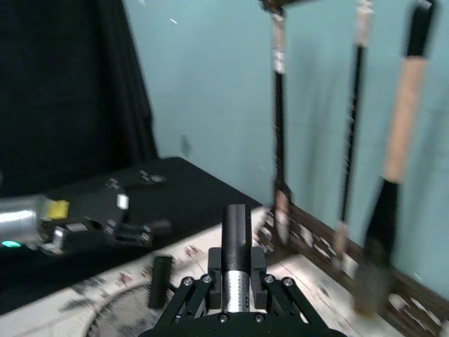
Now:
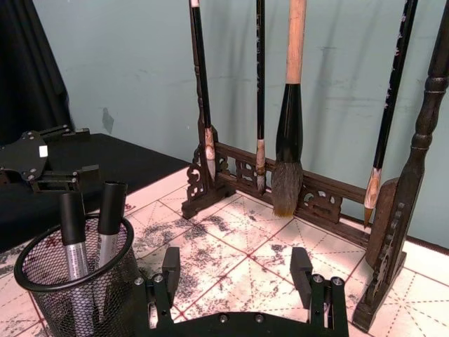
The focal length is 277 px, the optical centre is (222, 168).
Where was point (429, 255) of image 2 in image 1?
out of view
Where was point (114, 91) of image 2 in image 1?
[193, 121]
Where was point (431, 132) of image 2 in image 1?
out of view
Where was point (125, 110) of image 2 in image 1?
[202, 140]
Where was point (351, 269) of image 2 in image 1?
out of view
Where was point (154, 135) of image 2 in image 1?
[227, 169]
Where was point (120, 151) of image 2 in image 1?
[193, 181]
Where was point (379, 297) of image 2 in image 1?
out of view
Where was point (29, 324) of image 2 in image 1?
out of view
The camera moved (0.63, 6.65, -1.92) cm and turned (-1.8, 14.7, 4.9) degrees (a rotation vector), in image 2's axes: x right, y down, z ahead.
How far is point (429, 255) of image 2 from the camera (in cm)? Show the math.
Same point in image 1: out of view, so can't triangulate
Depth ~ 31.1 cm
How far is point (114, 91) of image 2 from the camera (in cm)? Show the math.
Same point in image 1: (193, 121)
Lens distortion: small
Without the rotation = (193, 121) rotated by (1.8, -14.7, -4.9) degrees = (112, 115)
Disparity in y = 115 - 91 = 24 px
Pixels from centre = 115 - 168 = -53 px
Depth = (focal length * move down - pixels from centre * move ahead) / disparity = (277 * 6.65 - (-53) * (-1.92)) / 24 = (1842.05 - 101.76) / 24 = 1740.29 / 24 = 72.5 cm
